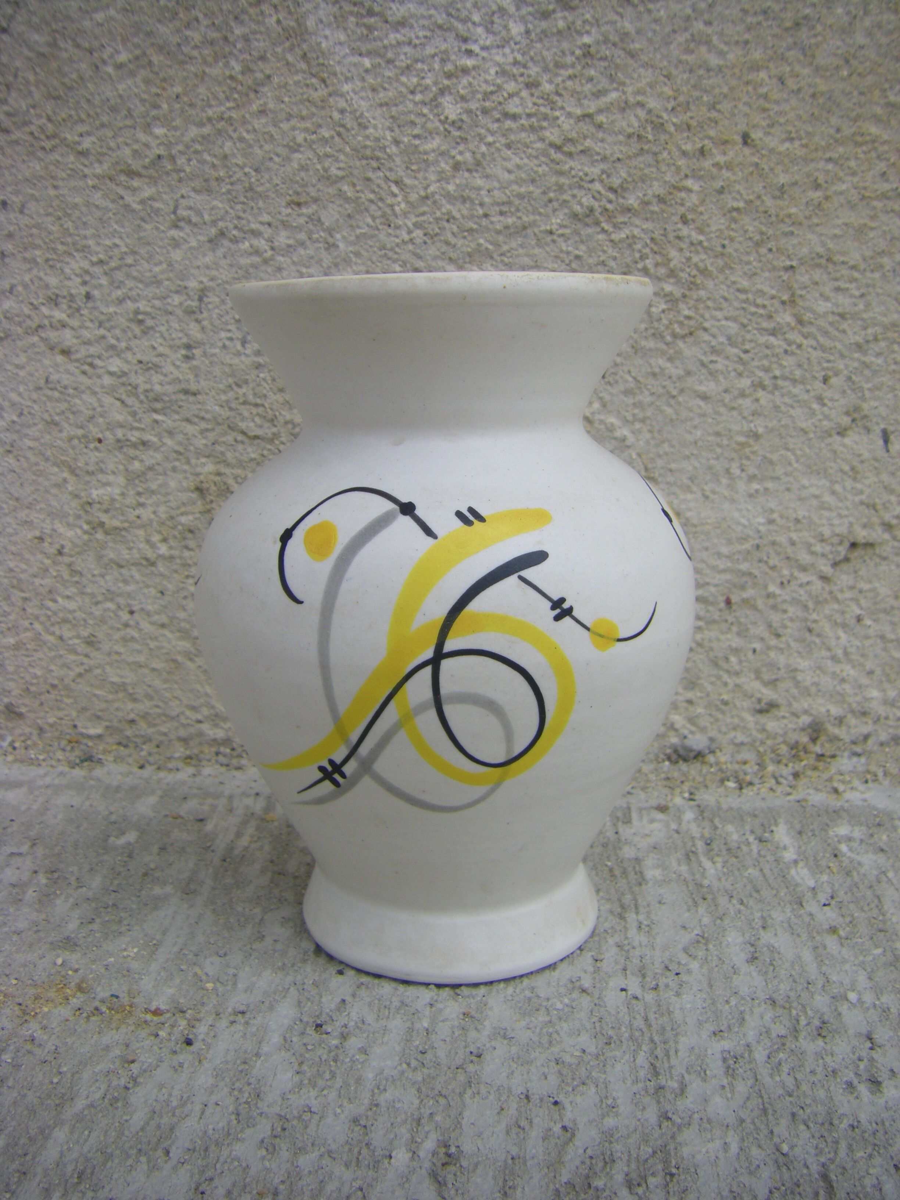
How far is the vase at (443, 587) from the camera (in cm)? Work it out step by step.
Edges: (443, 272), (443, 984)
Physical size ≈ 21.0 cm
Size in pixels = 984 - 272 = 712 px
Focal length ≈ 1320 px
Distance = focal length · physical size / size in pixels = 1320 · 21.0 / 712 = 38.9 cm
